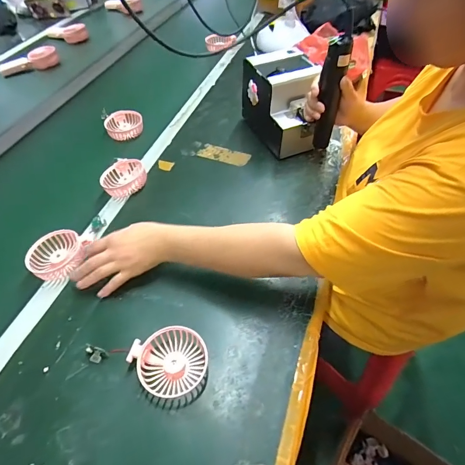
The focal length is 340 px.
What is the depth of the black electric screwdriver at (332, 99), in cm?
61.7
